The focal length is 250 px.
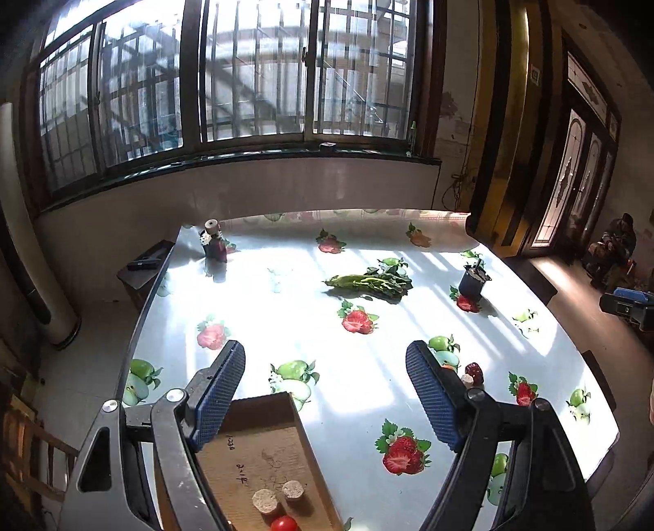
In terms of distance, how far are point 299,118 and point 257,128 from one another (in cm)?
22.5

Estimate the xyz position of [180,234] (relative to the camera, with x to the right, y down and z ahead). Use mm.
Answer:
(-376, -106, 569)

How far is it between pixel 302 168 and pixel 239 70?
64.5 cm

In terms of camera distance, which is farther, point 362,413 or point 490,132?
point 490,132

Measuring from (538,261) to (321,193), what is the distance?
2518mm

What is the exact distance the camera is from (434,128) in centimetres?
112.7

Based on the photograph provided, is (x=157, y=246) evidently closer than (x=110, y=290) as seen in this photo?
Yes

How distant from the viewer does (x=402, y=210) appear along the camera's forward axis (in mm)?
674

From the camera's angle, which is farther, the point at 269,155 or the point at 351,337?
the point at 269,155

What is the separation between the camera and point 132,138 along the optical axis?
0.914 m

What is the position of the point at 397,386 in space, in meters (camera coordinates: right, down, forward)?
(0.109, 0.170, 0.347)

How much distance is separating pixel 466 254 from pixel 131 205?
4.969 ft

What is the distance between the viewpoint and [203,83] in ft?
2.862

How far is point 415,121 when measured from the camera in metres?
1.155

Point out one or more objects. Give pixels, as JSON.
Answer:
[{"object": "red tomato-like fruit", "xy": [283, 524]}]

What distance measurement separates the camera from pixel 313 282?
528 millimetres

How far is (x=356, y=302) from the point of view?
1.603ft

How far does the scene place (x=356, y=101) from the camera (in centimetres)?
108.5
